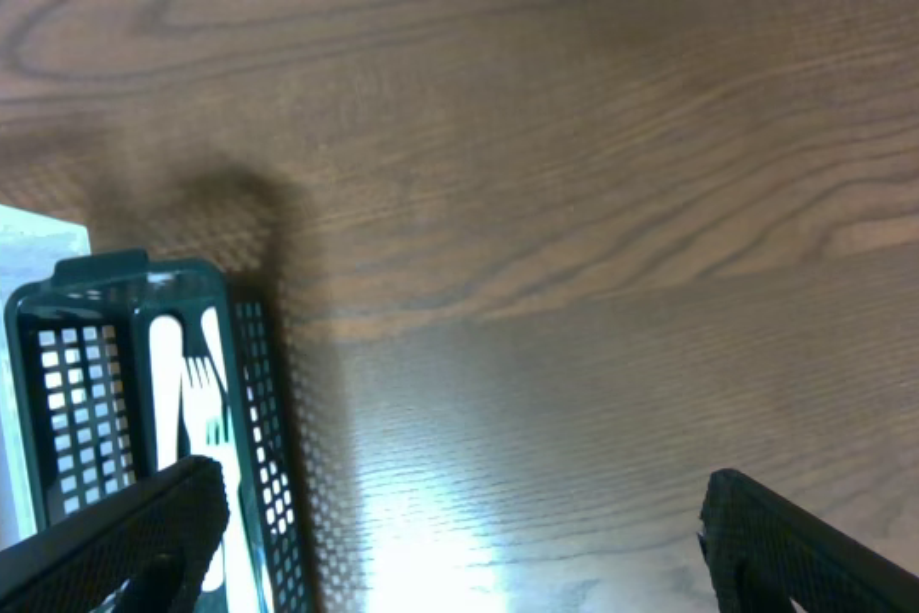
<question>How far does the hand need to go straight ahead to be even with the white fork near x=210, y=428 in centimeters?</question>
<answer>23.0cm</answer>
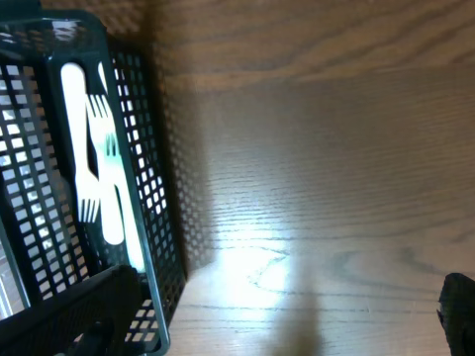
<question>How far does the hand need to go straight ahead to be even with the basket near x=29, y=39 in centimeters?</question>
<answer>20.3cm</answer>
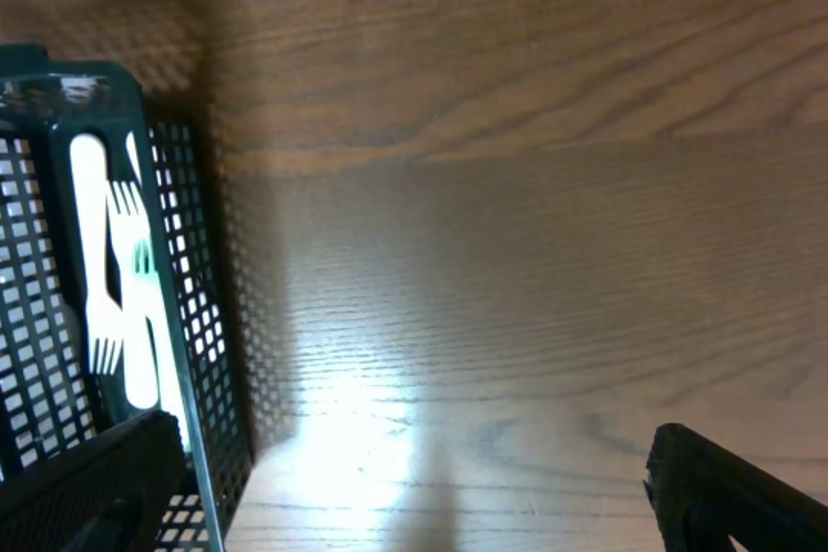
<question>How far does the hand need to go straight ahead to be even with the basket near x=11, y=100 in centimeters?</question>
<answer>19.8cm</answer>
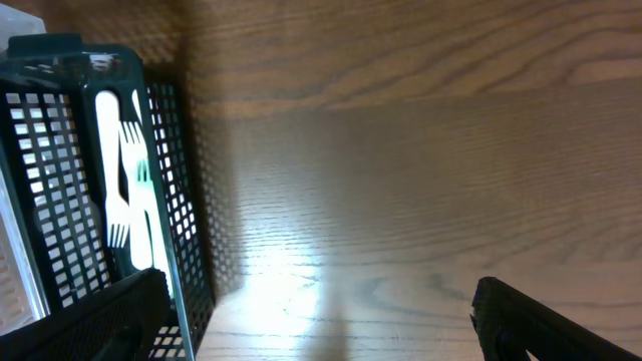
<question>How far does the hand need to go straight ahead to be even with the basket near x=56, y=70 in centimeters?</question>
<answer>20.3cm</answer>
